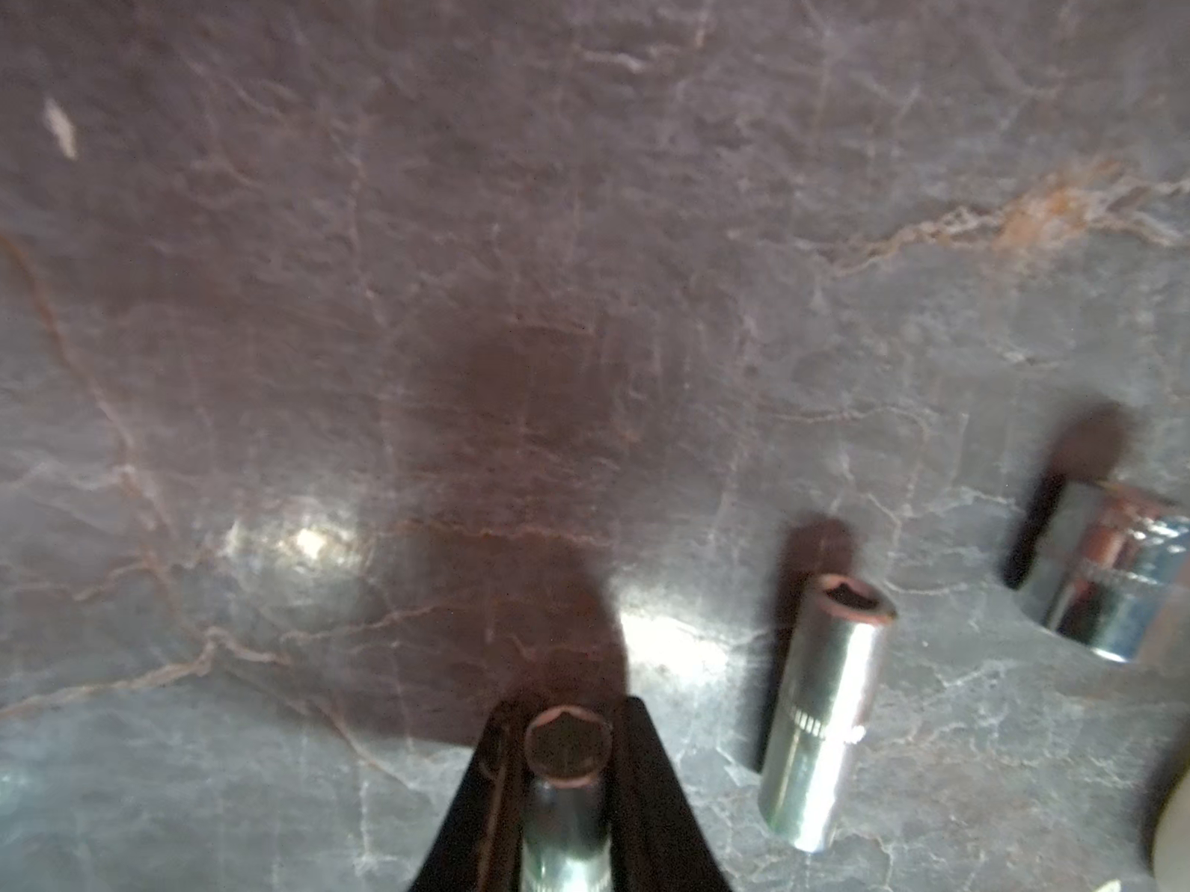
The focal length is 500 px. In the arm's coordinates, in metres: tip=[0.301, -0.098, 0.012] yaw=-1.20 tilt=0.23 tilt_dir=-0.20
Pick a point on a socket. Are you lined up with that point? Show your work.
Socket: at (568, 803)
Going straight down, the gripper lands at: (567, 725)
Error right in the picture ≈ -0.002 m
Error up in the picture ≈ 0.001 m
Picture right, in the arm's axes = (cos(yaw), sin(yaw)) = (cos(-1.20), sin(-1.20)) = (0.362, -0.932)
Picture up, in the arm's axes = (-sin(yaw), cos(yaw)) = (0.932, 0.362)
Move = error right × picture right + error up × picture up = -0.002 × (0.362, -0.932) + 0.001 × (0.932, 0.362) = (0.000, 0.002) m
Goal = tip + move = (0.301, -0.098) + (0.000, 0.002) = (0.301, -0.096) m
Length of the move = √(0.000² + 0.002²) = 0.002 m
Lined up (within 0.02 m)? 0.002 < 0.02, so yes
